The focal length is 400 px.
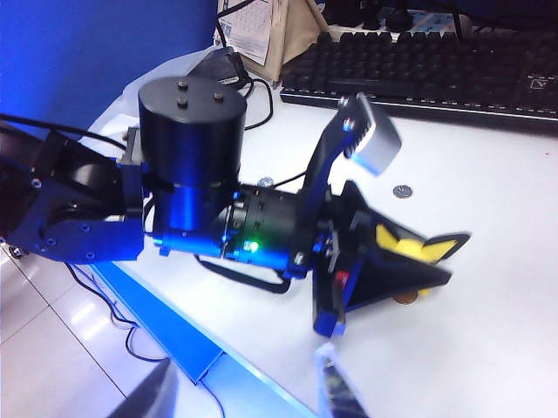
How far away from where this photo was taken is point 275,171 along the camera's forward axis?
1.494ft

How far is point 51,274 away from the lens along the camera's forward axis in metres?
1.50

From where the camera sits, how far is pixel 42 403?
112.9cm

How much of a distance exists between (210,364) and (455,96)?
0.91m

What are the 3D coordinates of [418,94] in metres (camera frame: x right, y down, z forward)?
(0.153, -0.129, 0.452)

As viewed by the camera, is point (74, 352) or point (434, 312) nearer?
point (434, 312)

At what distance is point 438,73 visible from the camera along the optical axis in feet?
1.50

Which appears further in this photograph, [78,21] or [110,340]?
[110,340]

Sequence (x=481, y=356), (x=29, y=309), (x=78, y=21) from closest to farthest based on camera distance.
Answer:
1. (x=481, y=356)
2. (x=78, y=21)
3. (x=29, y=309)

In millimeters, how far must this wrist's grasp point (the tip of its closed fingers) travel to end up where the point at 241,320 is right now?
239

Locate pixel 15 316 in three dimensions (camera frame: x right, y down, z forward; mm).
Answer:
(-940, 381, 1390)

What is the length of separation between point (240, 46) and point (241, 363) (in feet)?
1.61

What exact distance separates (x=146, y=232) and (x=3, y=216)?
0.08 meters

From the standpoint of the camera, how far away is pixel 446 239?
27.1cm

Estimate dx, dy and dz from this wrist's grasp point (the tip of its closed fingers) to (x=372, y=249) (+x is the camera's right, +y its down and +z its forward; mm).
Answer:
(63, -12, 146)

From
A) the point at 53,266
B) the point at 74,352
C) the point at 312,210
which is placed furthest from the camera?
the point at 53,266

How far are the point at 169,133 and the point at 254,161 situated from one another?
27.1 cm

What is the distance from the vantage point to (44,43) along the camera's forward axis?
52.7 centimetres

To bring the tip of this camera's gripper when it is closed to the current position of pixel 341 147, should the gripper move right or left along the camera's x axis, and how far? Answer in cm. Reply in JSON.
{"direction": "right", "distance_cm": 4.1}

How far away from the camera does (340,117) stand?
23.9 centimetres

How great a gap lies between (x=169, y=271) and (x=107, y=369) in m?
0.98

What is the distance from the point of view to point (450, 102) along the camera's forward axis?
1.432 feet

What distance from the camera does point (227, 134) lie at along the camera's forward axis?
8.62 inches

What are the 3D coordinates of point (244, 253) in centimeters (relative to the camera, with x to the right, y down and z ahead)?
(-2.6, 3.0, 26.0)

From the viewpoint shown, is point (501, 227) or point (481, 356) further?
point (501, 227)

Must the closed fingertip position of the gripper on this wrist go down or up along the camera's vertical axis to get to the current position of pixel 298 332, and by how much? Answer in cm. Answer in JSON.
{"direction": "down", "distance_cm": 6.0}

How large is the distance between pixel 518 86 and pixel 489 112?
0.141 ft
